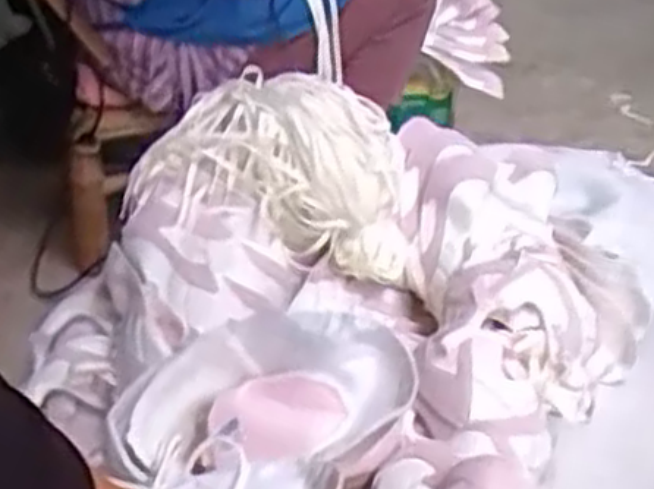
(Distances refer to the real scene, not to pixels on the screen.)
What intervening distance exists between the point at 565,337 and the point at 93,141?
71.9cm

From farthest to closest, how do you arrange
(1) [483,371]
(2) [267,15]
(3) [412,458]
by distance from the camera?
(2) [267,15], (1) [483,371], (3) [412,458]

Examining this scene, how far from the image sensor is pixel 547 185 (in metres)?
1.20

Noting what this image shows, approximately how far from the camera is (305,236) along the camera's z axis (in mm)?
1177

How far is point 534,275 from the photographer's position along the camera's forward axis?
111.1 cm

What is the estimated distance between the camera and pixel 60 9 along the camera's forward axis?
1.42 m

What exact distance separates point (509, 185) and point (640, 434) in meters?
0.31

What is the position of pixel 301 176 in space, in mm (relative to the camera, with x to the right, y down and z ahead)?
(-27, -73, 1142)

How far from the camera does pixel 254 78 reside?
1.20 m

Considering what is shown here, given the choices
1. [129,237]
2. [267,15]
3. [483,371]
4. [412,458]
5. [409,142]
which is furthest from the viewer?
[267,15]

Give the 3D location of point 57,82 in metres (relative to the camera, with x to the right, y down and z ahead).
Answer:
(-0.369, -0.224, 1.493)

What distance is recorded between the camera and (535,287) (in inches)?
43.54

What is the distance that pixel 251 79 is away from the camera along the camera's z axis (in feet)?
3.92

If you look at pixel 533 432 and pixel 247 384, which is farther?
pixel 533 432

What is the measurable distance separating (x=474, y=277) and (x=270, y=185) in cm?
23.9

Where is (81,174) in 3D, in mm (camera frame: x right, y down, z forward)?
(-330, -95, 1470)

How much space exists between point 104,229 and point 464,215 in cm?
54.9

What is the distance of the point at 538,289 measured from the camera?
1.11 metres

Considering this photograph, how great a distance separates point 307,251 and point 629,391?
0.41 m

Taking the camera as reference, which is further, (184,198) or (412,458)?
(184,198)

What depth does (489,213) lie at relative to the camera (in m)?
1.19

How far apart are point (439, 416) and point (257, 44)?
2.001 feet

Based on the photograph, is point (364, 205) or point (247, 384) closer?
point (247, 384)
